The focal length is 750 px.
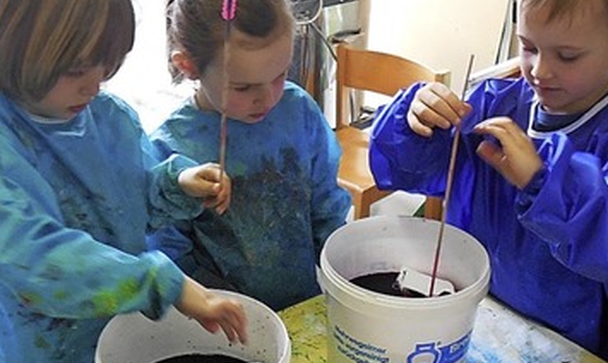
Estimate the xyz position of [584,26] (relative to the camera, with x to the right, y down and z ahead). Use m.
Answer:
(0.38, -0.21, 1.07)

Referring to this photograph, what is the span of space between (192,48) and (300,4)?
1115 millimetres

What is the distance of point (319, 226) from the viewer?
50.7 inches

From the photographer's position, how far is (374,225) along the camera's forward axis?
1.04m

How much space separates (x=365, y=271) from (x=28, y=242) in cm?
48

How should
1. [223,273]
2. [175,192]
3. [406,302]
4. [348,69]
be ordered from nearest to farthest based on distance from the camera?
[406,302], [175,192], [223,273], [348,69]

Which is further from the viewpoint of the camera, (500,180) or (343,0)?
(343,0)

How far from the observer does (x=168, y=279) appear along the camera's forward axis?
2.51 ft

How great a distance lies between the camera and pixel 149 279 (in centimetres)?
76

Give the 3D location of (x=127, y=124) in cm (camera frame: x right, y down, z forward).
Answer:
(-25, -8, 107)

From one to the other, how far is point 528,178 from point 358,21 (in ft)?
5.14

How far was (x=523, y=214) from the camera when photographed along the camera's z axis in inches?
37.8

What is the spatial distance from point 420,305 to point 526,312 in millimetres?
359

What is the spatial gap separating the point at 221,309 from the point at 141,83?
176 centimetres

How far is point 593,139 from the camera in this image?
1.10 metres

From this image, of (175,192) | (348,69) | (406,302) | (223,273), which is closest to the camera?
(406,302)

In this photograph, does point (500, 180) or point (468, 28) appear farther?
point (468, 28)

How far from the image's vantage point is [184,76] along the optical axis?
1191 mm

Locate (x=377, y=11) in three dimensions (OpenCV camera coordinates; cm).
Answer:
(27, -64, 292)

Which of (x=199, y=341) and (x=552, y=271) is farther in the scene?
(x=552, y=271)

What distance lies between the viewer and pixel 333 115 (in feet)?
8.33

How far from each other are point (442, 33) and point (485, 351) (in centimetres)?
186

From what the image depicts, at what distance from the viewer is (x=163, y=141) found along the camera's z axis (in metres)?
1.18
